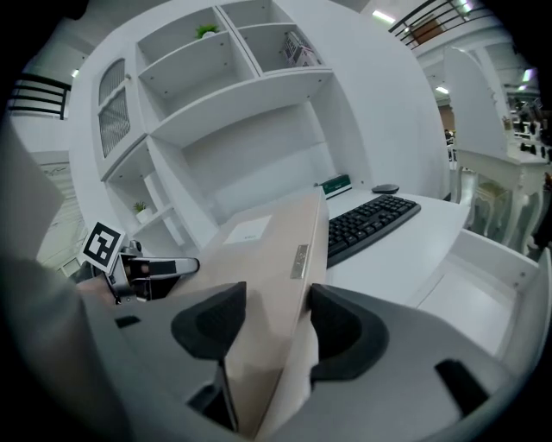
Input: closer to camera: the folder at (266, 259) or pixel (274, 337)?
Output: pixel (274, 337)
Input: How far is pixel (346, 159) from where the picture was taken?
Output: roughly 54.3 centimeters
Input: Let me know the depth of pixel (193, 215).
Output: roughly 41.8 centimeters
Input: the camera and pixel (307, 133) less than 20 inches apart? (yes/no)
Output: no
